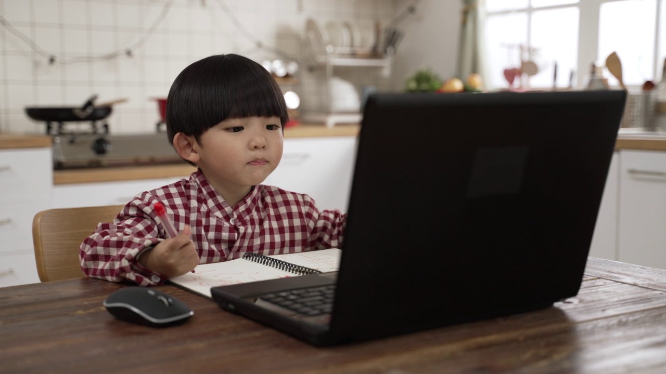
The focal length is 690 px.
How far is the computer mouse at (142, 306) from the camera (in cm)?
69.9
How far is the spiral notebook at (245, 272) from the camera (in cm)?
94.6
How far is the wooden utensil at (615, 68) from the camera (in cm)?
274.8
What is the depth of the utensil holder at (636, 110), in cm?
280.7
